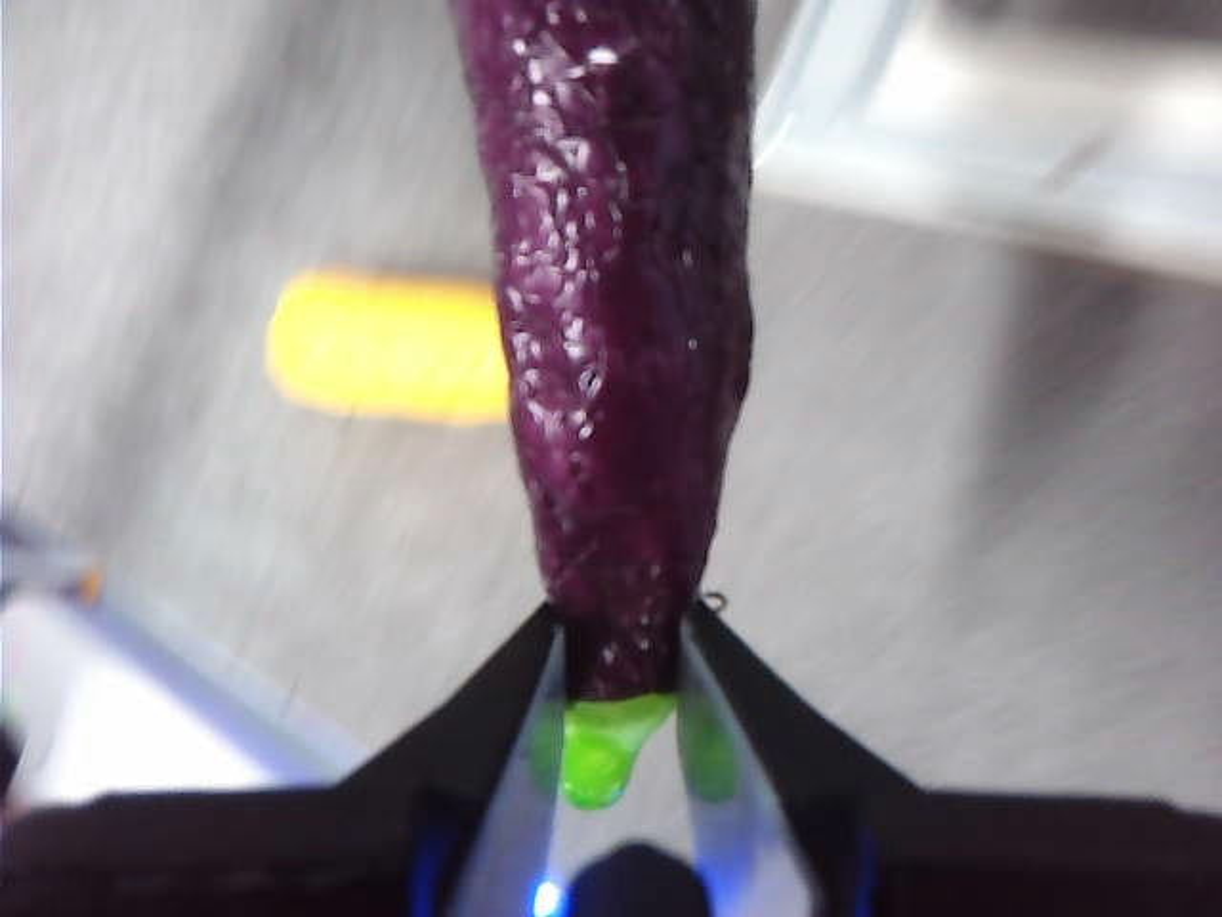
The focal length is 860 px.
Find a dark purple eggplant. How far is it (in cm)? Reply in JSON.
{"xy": [613, 104], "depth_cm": 9.3}
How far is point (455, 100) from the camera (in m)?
0.346
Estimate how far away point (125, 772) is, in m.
0.382
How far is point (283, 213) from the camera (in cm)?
38.4
